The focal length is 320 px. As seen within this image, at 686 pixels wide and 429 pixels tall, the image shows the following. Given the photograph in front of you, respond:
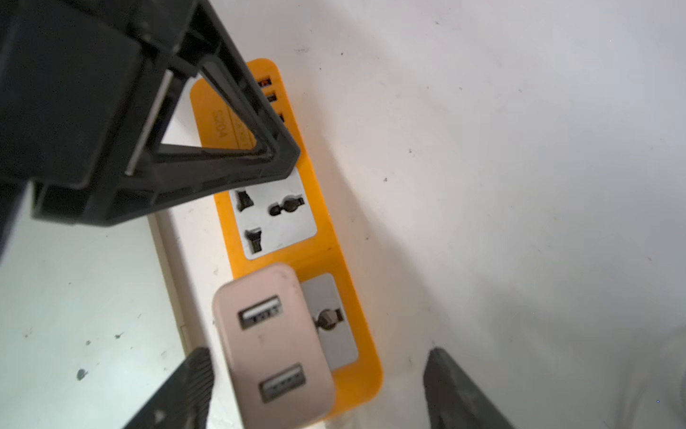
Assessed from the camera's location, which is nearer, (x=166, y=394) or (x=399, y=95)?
(x=166, y=394)

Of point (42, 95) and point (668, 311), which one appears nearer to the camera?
point (42, 95)

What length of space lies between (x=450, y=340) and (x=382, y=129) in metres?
0.112

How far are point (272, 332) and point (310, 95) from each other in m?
0.143

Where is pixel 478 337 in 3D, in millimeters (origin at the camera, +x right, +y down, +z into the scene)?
(66, 56, 172)

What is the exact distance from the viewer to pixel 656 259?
0.191 m

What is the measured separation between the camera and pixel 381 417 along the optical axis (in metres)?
0.160

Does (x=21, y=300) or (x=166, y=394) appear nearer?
(x=166, y=394)

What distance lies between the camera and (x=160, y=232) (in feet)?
0.549

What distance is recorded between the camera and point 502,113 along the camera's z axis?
0.205m

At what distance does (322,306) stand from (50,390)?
0.447 feet

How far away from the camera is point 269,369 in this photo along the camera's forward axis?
0.096 meters

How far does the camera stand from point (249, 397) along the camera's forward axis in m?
0.093

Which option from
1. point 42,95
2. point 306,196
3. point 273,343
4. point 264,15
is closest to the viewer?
point 42,95

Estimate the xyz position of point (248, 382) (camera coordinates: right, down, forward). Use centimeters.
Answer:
(-2.8, 4.5, 9.4)

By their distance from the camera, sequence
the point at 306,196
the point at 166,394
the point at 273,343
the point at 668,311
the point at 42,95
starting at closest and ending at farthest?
1. the point at 42,95
2. the point at 166,394
3. the point at 273,343
4. the point at 306,196
5. the point at 668,311

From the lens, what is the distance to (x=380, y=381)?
0.131m

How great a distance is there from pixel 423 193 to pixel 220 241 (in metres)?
0.116

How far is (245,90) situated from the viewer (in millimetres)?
107

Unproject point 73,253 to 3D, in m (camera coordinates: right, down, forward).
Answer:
(-0.141, 0.019, 0.155)

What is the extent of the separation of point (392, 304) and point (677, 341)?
13.9cm

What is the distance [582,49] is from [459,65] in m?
0.082

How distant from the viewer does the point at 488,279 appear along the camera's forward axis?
0.180 m
